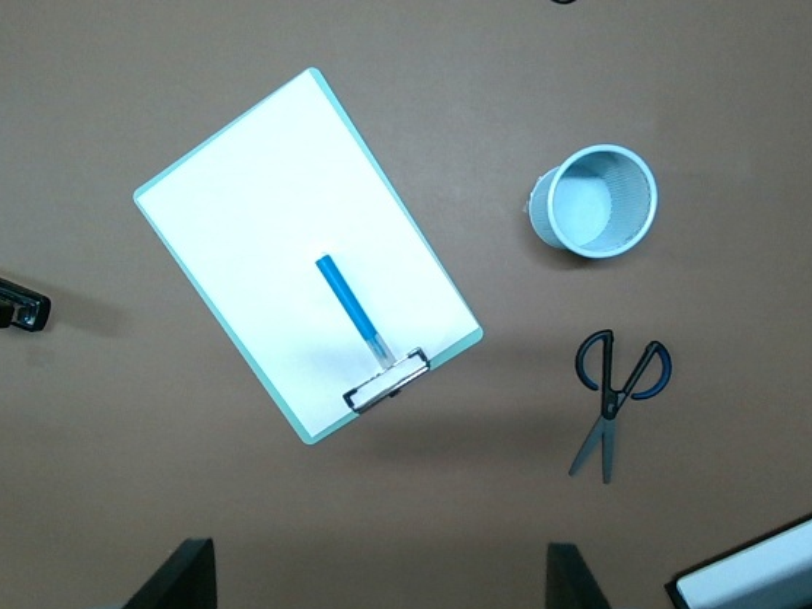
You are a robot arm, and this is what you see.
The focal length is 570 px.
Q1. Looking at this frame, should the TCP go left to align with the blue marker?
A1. Yes

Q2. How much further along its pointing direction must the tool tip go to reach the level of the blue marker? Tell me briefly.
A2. Looks like 40.4 centimeters.

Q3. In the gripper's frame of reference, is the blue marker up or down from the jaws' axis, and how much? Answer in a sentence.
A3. Go 3.7 centimeters up.

